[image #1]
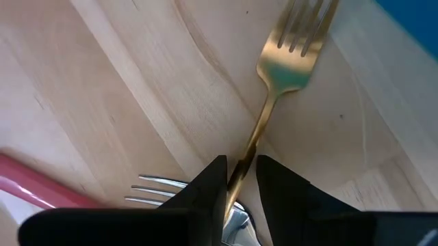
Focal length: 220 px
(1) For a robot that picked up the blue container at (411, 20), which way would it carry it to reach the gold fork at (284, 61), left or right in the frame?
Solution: left
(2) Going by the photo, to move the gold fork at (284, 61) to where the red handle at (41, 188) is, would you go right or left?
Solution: left
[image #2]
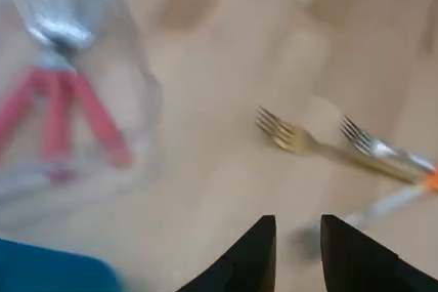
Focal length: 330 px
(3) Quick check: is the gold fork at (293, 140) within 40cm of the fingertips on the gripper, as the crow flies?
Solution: yes
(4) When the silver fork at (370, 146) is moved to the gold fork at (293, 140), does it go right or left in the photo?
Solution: left
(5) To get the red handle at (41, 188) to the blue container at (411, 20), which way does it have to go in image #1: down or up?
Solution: up
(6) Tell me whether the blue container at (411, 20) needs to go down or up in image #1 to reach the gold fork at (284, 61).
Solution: down
